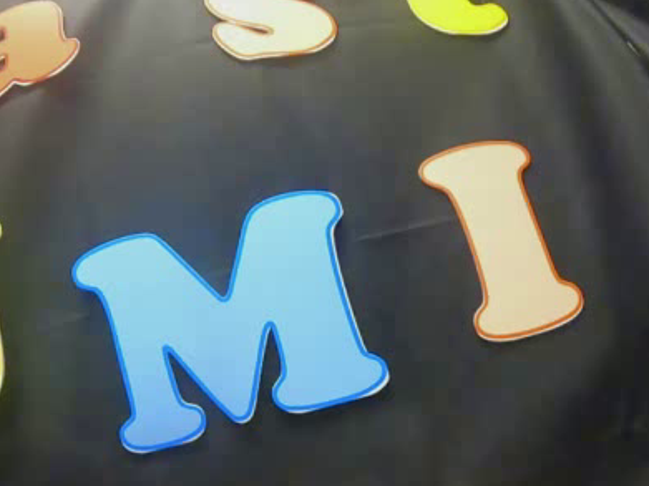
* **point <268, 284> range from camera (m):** 0.62
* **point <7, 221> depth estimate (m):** 0.61
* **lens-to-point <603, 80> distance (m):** 0.77
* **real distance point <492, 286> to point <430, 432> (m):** 0.22
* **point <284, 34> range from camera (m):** 0.75
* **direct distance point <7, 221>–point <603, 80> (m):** 0.92
